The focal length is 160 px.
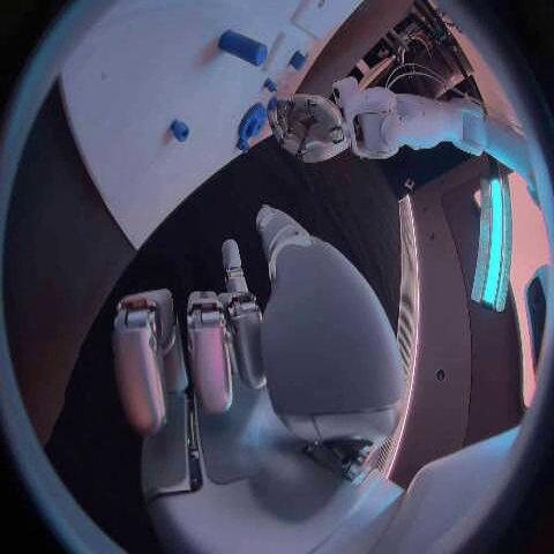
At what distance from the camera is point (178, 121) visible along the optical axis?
0.097 m

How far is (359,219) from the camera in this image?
1136mm

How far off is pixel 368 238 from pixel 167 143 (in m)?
1.405

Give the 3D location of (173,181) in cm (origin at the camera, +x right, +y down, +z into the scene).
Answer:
(-13.2, -10.1, 16.6)

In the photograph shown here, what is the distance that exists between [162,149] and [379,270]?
147.4 centimetres

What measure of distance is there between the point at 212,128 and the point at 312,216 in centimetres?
76.9

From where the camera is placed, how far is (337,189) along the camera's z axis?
1056 mm

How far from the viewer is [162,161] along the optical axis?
117mm

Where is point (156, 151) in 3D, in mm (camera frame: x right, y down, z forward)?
(-108, -92, 100)

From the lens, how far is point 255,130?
0.754ft

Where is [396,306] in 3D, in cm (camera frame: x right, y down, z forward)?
(123.4, 23.9, 125.0)

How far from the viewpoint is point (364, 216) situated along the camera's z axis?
1.191 metres

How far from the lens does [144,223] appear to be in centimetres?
16.1

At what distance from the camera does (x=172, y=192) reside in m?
0.181

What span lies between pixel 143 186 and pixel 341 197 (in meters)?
1.214

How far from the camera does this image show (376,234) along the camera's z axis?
1.253 meters
